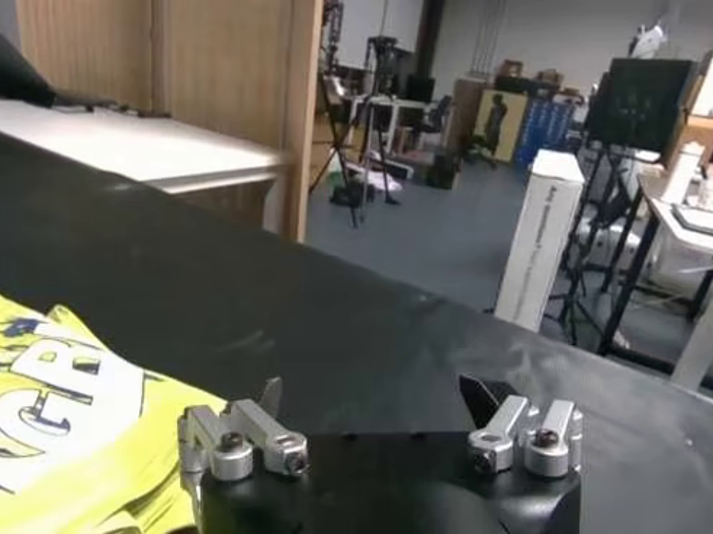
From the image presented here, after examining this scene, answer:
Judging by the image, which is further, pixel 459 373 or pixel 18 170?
pixel 18 170

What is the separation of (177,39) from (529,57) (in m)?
6.346

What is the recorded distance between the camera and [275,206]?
55.47 inches

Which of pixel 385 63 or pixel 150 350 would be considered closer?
pixel 150 350

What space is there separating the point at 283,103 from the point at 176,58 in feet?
1.514

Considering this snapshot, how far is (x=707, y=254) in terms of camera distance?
107.2cm

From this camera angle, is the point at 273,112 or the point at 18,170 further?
the point at 273,112

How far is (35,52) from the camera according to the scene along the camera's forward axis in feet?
6.233

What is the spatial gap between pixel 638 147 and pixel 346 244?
1743 millimetres

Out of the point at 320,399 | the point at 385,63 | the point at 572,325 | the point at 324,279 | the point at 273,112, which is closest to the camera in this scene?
the point at 320,399

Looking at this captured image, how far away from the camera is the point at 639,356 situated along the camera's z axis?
2.155 metres

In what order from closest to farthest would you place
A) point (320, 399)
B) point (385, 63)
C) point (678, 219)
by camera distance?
point (320, 399)
point (678, 219)
point (385, 63)

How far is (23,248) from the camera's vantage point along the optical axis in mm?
537

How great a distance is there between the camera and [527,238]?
1.137 m

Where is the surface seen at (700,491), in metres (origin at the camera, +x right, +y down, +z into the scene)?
(0.256, 0.167, 0.354)

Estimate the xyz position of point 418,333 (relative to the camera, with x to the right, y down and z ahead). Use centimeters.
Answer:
(6.5, 7.0, 50.5)

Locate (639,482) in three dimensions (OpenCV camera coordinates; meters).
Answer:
(0.210, 0.160, 0.352)

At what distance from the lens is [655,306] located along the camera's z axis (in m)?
2.932

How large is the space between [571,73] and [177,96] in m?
6.500

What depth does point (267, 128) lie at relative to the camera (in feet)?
5.495

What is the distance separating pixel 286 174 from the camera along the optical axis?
1.370 metres

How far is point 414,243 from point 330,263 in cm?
277.4

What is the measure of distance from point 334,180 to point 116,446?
4.381m
